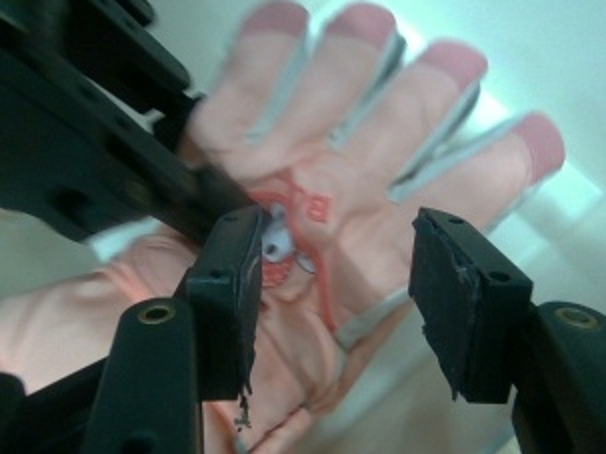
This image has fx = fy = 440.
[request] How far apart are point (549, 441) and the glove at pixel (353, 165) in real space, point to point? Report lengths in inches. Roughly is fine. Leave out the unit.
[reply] 4
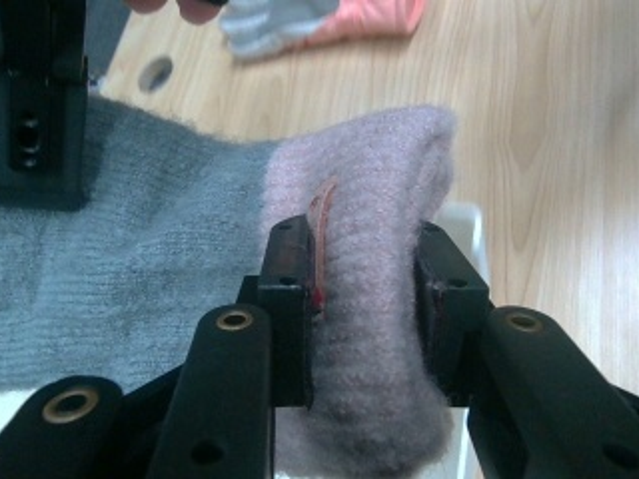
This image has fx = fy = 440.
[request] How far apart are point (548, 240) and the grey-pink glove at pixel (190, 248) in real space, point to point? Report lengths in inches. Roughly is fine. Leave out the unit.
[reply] 9
